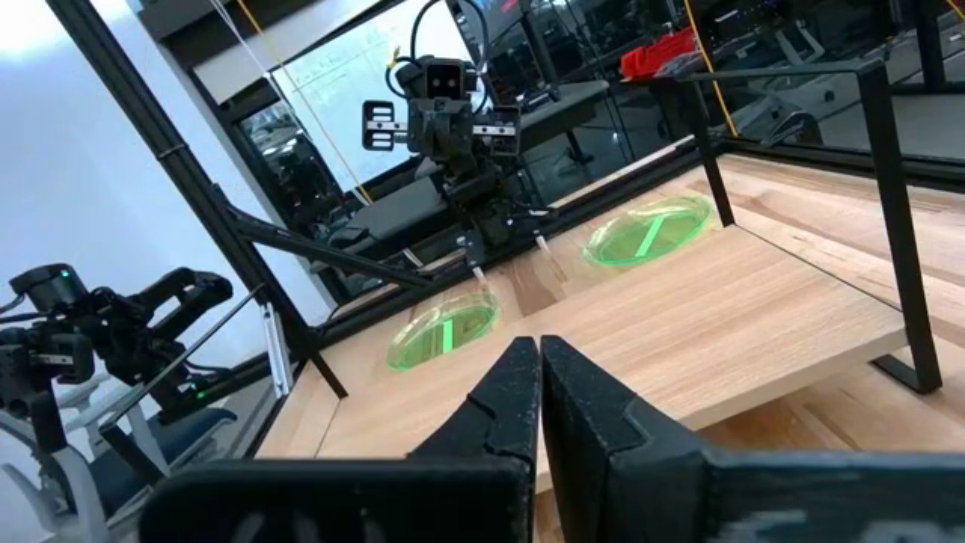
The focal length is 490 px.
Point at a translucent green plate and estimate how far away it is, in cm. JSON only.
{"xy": [457, 322], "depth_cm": 62.6}
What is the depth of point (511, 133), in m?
0.578
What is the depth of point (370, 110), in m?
0.579
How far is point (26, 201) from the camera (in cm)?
220.9
